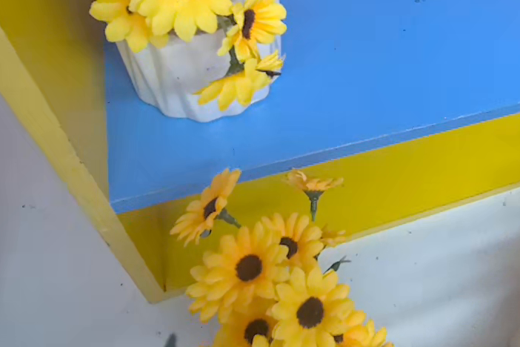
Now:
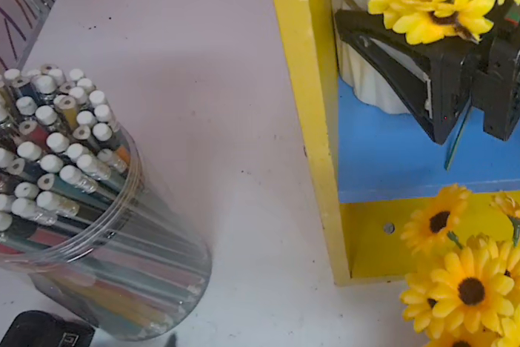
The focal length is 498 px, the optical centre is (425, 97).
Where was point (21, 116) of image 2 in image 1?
out of view
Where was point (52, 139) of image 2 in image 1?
out of view
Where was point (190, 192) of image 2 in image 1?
out of view
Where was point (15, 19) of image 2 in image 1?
out of view
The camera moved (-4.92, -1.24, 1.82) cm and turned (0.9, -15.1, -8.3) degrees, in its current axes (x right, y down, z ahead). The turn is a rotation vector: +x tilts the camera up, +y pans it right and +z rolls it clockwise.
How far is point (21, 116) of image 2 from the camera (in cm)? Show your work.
In image 1: out of view, so can't triangulate
Estimated depth: about 24.1 cm
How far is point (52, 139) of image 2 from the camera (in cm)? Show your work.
In image 1: out of view, so can't triangulate
Estimated depth: about 22.8 cm
